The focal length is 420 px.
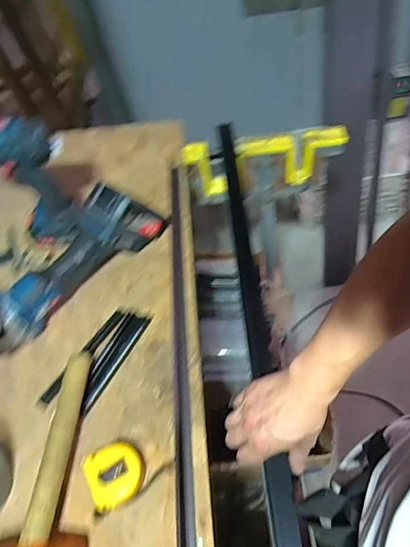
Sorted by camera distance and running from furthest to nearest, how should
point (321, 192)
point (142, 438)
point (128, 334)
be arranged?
point (321, 192), point (128, 334), point (142, 438)

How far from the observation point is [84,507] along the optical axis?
52.1 centimetres

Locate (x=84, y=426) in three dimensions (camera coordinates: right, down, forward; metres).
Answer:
(-0.160, 0.209, 0.578)

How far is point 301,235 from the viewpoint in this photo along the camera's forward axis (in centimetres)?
191.6

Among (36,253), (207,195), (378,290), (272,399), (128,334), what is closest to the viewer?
(378,290)

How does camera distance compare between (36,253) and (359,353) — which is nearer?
(359,353)

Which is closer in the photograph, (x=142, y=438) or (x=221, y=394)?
(x=142, y=438)

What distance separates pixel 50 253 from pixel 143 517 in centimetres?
46.5

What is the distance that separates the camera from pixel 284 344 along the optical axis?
5.018ft

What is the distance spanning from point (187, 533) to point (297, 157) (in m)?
0.726

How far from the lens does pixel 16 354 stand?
0.657 m

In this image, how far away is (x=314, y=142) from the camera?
0.869m

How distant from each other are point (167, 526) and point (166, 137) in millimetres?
721

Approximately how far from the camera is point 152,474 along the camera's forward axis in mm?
530

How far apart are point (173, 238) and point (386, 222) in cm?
142.3

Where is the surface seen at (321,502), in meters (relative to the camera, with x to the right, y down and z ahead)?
(0.122, 0.239, 0.402)

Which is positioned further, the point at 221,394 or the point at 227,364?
the point at 221,394

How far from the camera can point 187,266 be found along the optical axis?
71.1cm

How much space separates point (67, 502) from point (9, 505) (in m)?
0.080

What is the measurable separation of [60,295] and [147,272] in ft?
0.450

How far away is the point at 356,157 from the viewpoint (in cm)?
161.2

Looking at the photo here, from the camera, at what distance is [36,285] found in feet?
2.067

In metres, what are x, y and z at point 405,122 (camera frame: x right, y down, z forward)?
(0.889, -0.663, 1.798)
